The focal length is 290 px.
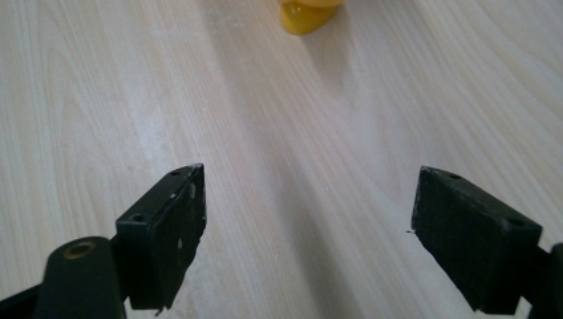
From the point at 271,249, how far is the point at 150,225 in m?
0.12

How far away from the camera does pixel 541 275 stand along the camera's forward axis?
61 mm

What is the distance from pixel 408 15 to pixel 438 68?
0.04 metres

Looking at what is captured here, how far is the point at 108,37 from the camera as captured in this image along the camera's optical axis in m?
0.20

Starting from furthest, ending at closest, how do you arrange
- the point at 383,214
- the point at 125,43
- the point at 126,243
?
1. the point at 125,43
2. the point at 383,214
3. the point at 126,243

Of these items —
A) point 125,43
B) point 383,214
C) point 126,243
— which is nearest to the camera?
point 126,243

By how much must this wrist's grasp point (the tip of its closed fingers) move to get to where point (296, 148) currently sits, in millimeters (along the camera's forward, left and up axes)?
(70, -1, 13)

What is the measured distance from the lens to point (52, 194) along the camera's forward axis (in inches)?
7.11

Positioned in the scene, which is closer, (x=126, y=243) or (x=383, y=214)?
(x=126, y=243)

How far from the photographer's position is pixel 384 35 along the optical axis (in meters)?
0.20

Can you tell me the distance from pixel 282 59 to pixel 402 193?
116 millimetres

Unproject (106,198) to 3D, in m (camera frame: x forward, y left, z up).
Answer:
(0.180, 0.109, -0.025)

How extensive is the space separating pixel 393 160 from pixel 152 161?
15.2 centimetres

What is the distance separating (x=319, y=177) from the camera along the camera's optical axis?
0.587 ft

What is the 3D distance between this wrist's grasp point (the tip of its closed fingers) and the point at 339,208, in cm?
7.2

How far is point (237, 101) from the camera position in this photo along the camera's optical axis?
189mm

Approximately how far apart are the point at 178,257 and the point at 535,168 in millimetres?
211

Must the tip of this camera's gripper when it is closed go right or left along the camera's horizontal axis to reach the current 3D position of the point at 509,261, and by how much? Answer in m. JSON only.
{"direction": "right", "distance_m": 0.042}

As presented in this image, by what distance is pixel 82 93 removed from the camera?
19.3 cm

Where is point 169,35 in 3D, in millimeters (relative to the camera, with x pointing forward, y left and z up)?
(200, 78, 86)

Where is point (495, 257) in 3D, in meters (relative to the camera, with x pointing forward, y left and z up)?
(0.064, -0.048, -0.022)

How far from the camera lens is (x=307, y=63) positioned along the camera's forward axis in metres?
0.19

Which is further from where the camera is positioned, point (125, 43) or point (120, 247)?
point (125, 43)

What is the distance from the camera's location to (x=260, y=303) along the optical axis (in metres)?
0.17

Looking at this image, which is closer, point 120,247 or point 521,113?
point 120,247

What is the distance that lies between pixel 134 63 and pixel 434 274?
0.23m

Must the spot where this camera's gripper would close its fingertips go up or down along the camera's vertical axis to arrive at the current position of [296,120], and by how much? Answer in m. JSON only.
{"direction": "up", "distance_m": 0.031}
